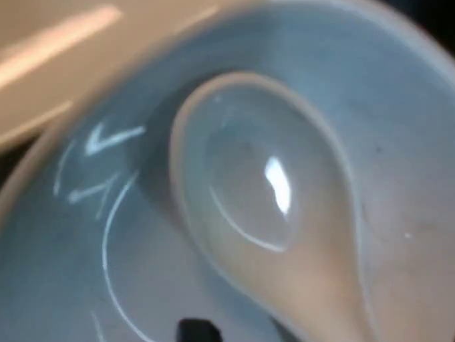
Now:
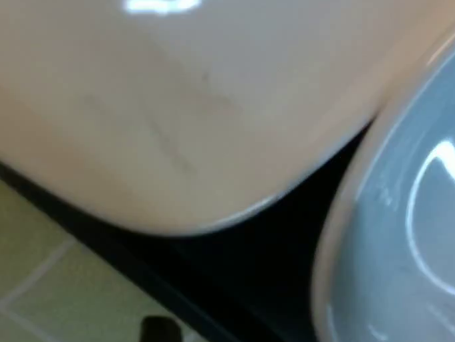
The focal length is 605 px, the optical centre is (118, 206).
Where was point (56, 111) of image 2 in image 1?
out of view
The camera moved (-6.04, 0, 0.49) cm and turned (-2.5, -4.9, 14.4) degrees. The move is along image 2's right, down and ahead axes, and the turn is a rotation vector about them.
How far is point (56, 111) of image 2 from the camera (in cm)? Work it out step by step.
Same point in image 1: out of view, so can't triangulate
Estimated depth ≈ 12.5 cm
